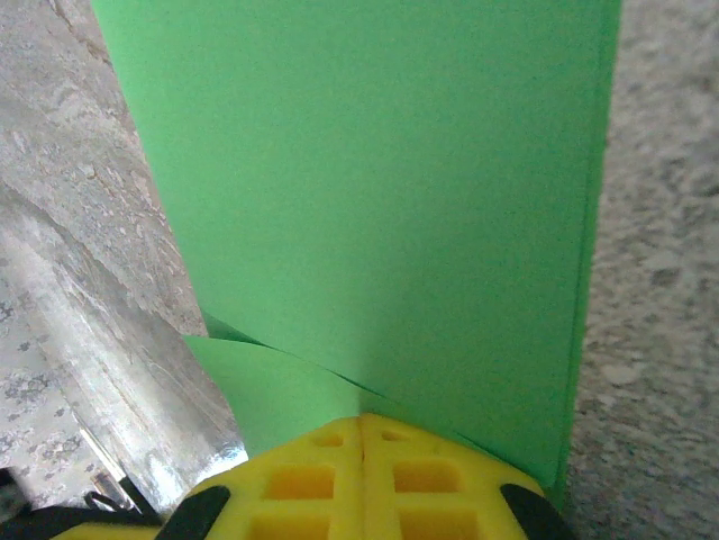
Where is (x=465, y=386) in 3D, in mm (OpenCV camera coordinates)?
(17, 19, 70)

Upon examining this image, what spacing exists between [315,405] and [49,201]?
0.180m

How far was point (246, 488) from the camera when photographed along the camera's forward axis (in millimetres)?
63

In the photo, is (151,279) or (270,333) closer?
(270,333)

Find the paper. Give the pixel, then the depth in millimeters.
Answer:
(382,191), 67 millimeters

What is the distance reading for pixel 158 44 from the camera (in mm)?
91

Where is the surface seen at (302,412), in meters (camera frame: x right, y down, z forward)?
(-0.015, 0.037, 0.113)

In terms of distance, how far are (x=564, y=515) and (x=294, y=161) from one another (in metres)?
0.072

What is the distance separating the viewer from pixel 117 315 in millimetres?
206

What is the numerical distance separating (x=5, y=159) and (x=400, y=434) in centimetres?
26.9

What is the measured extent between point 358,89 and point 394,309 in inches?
1.40

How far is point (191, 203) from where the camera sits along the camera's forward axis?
110 mm

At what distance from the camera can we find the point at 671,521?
0.054 m

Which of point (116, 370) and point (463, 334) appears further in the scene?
point (116, 370)

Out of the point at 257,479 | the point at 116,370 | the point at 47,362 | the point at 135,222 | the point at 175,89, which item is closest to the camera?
the point at 257,479

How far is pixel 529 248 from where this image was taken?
5.4cm

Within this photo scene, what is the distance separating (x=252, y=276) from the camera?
104 millimetres

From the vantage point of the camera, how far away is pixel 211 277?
119mm
